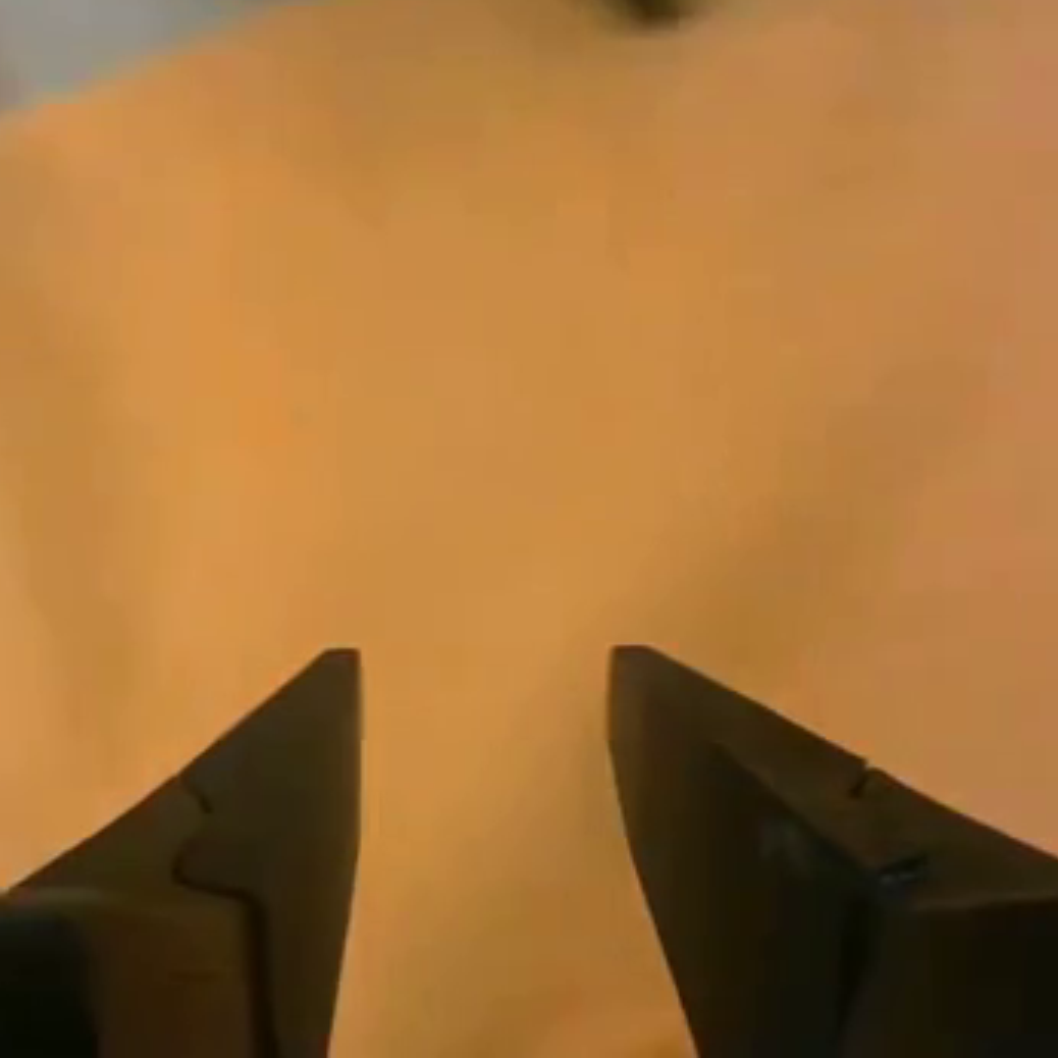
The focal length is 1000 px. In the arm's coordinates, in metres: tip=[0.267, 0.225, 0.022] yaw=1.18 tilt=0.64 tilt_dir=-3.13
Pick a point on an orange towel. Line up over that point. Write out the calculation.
Orange towel: pixel (490, 334)
Where the gripper would land: (536, 695)
Offset right in the image ≈ -0.006 m
Offset up in the image ≈ 0.058 m
Image right, in the arm's axes = (cos(yaw), sin(yaw)) = (cos(1.18), sin(1.18)) = (0.381, 0.925)
Image up, in the arm's axes = (-sin(yaw), cos(yaw)) = (-0.925, 0.381)
Move = offset right × image right + offset up × image up = -0.006 × (0.381, 0.925) + 0.058 × (-0.925, 0.381) = (-0.056, 0.017) m
Target = tip + move = (0.267, 0.225) + (-0.056, 0.017) = (0.211, 0.242) m
Distance to move = √((-0.056)² + 0.017²) = 0.059 m
Lined up before the move (within 0.02 m)? 0.059 ≥ 0.02, so no
